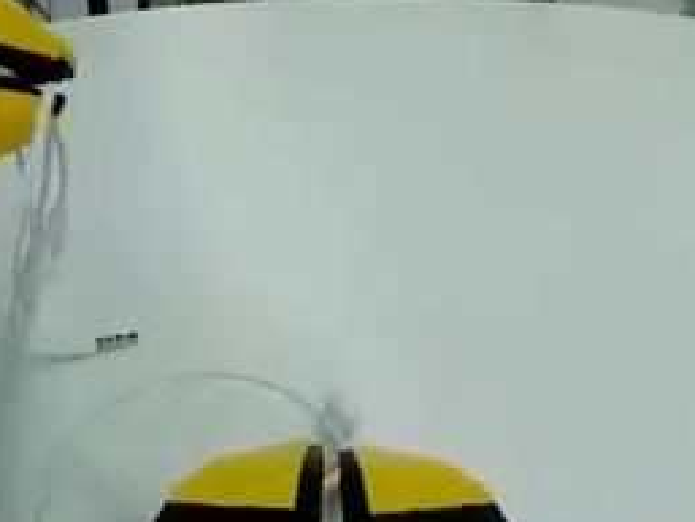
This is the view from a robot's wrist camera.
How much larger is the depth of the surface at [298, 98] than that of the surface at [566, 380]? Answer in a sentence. Compared with the surface at [566, 380], the surface at [298, 98] is farther from the lens by 11 centimeters.
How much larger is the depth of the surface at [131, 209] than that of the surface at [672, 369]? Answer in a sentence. Compared with the surface at [672, 369], the surface at [131, 209] is farther from the lens by 4 centimeters.
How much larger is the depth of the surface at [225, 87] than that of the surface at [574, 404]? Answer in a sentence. Compared with the surface at [574, 404], the surface at [225, 87] is farther from the lens by 12 centimeters.
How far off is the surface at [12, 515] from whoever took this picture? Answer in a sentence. The depth at the surface at [12, 515] is 9 centimeters.
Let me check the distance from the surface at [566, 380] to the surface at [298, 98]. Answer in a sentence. The surface at [566, 380] and the surface at [298, 98] sit about 17 centimeters from each other.
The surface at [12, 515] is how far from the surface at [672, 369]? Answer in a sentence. The estimated distance from the surface at [12, 515] to the surface at [672, 369] is 16 centimeters.
